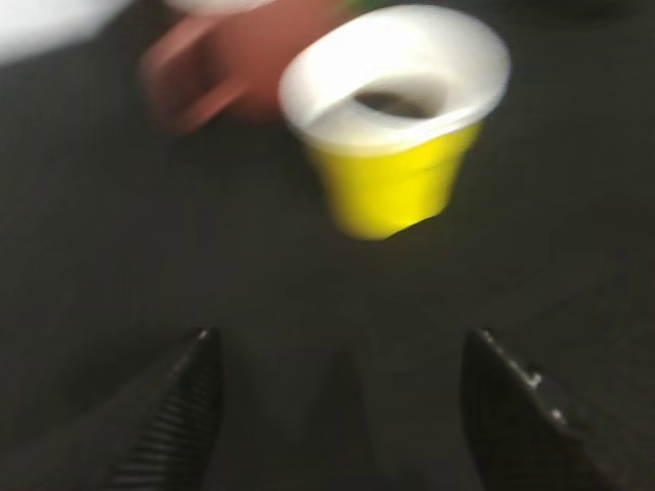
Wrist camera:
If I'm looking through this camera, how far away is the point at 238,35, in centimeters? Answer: 26.2 cm
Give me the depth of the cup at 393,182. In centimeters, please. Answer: 21.5 cm
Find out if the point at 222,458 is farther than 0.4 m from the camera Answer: no
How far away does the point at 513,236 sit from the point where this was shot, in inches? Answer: 9.2 in
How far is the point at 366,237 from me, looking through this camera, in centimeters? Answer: 23.8 cm
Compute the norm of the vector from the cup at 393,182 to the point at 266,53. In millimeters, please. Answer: 110 mm
